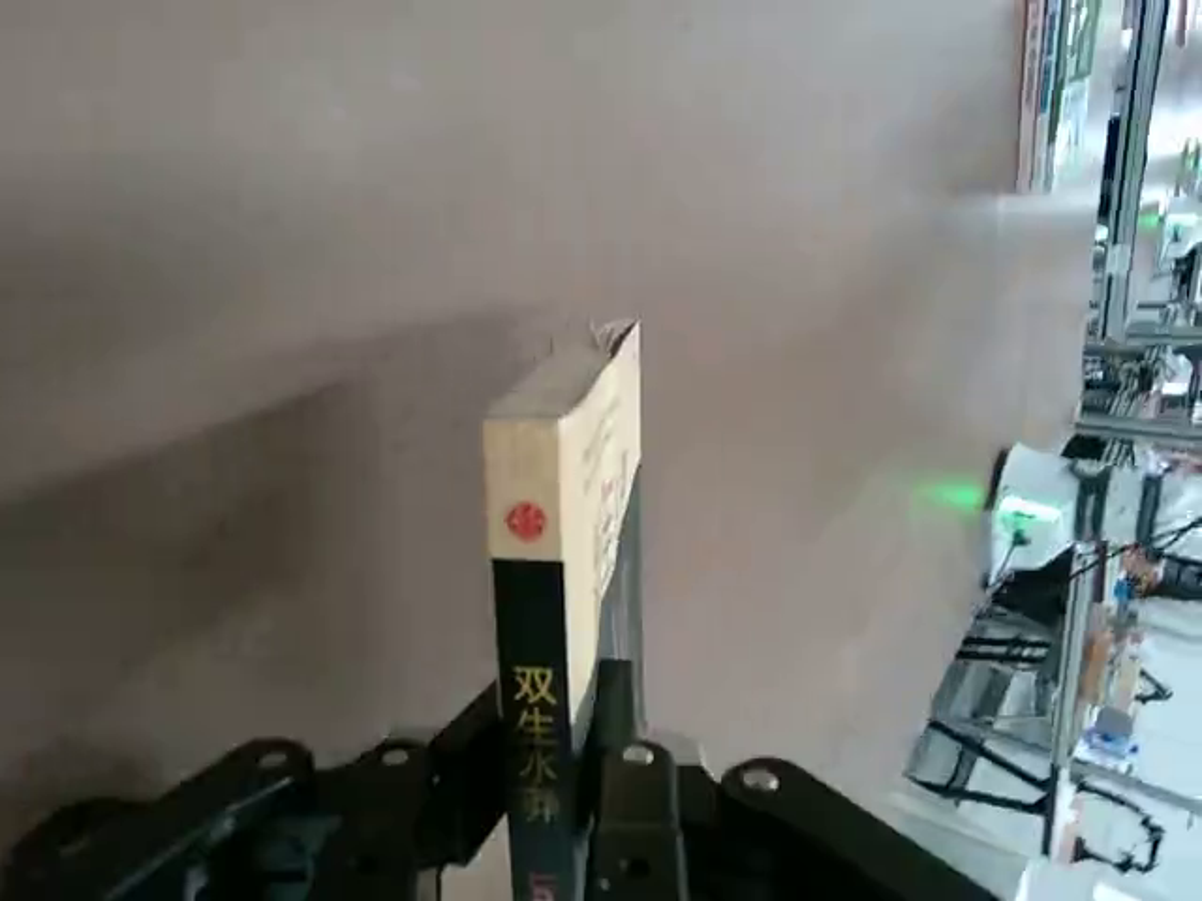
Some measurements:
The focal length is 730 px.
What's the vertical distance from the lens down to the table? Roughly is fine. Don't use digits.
twenty-six centimetres
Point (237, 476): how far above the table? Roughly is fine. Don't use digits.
zero centimetres
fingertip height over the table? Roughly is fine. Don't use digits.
sixteen centimetres
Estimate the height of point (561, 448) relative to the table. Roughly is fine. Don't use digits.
nineteen centimetres
